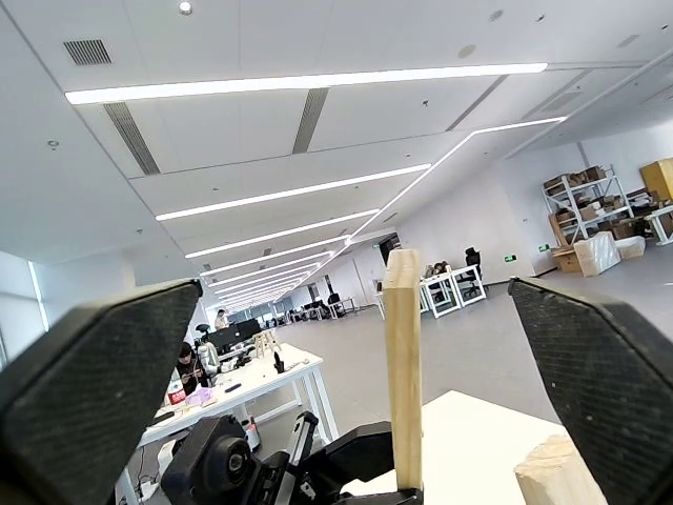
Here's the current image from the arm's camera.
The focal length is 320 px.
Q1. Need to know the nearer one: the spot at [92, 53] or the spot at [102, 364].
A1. The spot at [102, 364] is nearer.

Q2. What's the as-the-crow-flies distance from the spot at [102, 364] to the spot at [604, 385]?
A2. Looks like 10.2 centimetres.

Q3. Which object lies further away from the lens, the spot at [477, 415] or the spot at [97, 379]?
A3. The spot at [477, 415] is further away.

